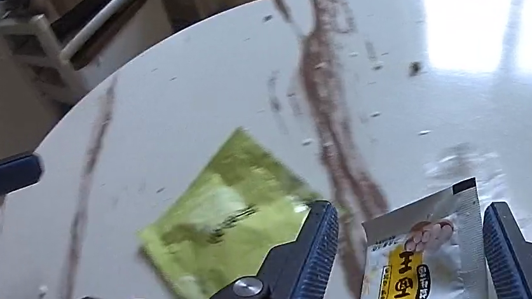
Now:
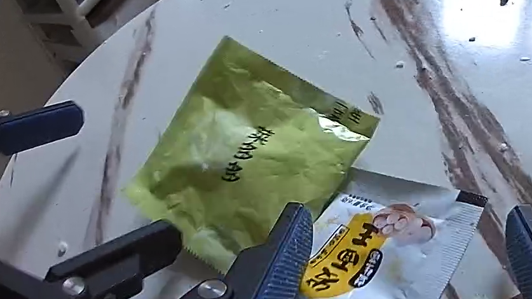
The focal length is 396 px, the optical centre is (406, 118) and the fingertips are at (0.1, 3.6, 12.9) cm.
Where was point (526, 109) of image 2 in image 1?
[414, 184]
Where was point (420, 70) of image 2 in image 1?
[323, 148]
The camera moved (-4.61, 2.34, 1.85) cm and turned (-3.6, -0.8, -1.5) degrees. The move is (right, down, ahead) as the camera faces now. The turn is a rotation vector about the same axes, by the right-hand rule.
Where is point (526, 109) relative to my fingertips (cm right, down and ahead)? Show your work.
In image 1: (414, 184)
Lens distortion: small
With the camera's turn undone = (414, 184) rotated by (3.6, 0.8, 1.5) degrees = (418, 159)
Parallax in x = 418 − 526 = -108 px
Pixels from centre = 418 − 406 = 12 px
Depth = (focal length × move right − pixels from centre × move ahead) ÷ parallax = (396 × (-4.61) − 12 × 1.85) ÷ (-108) = (-1825.56 − 22.2) ÷ (-108) = -1847.76 ÷ (-108) = 17.1 cm
Right of the camera = (x − centre x) × depth ÷ focal length = (526 − 406) × 17.1 ÷ 396 = 5.2 cm
Down from the camera = (y − centre y) × depth ÷ focal length = (109 − 118) × 17.1 ÷ 396 = -0.4 cm
From the fingertips = (right, down, depth) − fingertips = (5.2, -0.4, 17.1) − (0.1, 3.6, 12.9) = (5.1, -4.0, 4.2) cm
Between the fingers? no
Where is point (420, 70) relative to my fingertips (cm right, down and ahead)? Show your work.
In image 1: (323, 148)
Lens distortion: small
With the camera's turn undone = (323, 148) rotated by (3.6, 0.8, 1.5) degrees = (329, 121)
Parallax in x = 329 − 420 = -91 px
Pixels from centre = 329 − 406 = -77 px
Depth = (focal length × move right − pixels from centre × move ahead) ÷ parallax = (396 × (-4.61) − (-77) × 1.85) ÷ (-91) = (-1825.56 − (-142.45)) ÷ (-91) = -1683.11 ÷ (-91) = 18.5 cm
Right of the camera = (x − centre x) × depth ÷ focal length = (420 − 406) × 18.5 ÷ 396 = 0.7 cm
Down from the camera = (y − centre y) × depth ÷ focal length = (70 − 118) × 18.5 ÷ 396 = -2.2 cm
From the fingertips = (right, down, depth) − fingertips = (0.7, -2.2, 18.5) − (0.1, 3.6, 12.9) = (0.6, -5.8, 5.6) cm
Between the fingers? no
